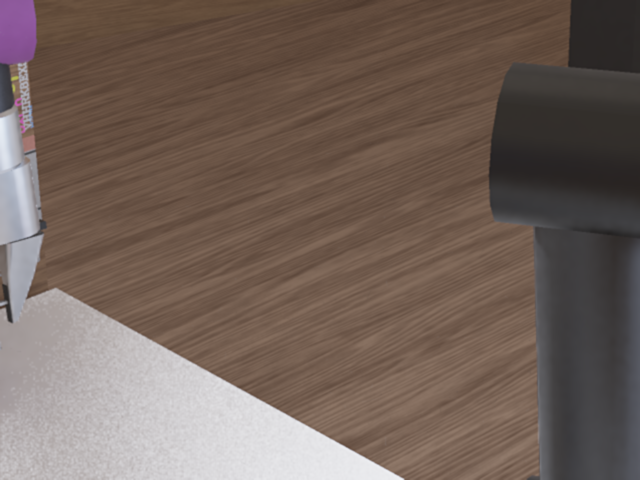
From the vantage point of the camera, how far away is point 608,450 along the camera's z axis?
1.130m

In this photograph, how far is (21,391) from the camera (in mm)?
1706

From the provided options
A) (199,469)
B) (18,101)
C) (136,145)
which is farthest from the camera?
(136,145)

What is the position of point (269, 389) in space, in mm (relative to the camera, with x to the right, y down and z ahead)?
(-85, 251, 3060)

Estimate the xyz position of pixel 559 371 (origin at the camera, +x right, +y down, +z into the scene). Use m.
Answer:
(0.144, 0.079, 1.100)

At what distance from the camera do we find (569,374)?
1.096m

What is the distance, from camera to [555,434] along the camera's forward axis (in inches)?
44.76

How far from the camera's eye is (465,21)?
15.645 feet

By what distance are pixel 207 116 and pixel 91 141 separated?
11.31 inches

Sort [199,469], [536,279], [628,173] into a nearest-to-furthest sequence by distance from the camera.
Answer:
[628,173] < [536,279] < [199,469]

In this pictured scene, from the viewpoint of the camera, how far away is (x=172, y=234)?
142.47 inches

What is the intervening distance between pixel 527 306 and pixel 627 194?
7.695 feet

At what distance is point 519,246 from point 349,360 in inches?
21.86

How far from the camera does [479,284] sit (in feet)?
11.146

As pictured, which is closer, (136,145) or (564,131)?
(564,131)

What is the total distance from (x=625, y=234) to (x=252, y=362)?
2.164 m

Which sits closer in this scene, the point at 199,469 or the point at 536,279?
the point at 536,279

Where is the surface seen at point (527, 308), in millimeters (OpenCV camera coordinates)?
(376, 124, 3307)

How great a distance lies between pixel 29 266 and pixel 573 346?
1.423 feet

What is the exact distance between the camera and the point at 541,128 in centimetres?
99.2

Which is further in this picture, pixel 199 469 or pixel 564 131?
pixel 199 469

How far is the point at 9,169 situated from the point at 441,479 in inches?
64.67

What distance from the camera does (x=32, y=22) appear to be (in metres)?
1.233
